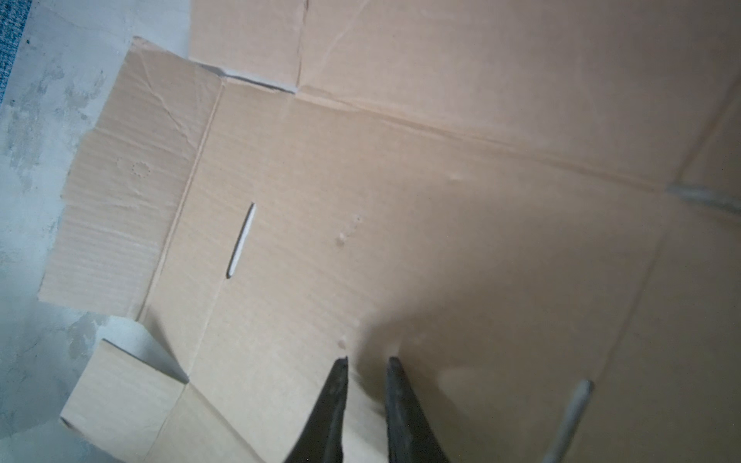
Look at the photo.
Horizontally, the cardboard located at (461,253) is offset from the gripper to the right.
In image space, the end effector points at the cardboard located at (461,253) after moving up.
The forward offset of the cardboard located at (461,253) from the gripper's fingertips along the gripper's pointing direction is 2 cm.
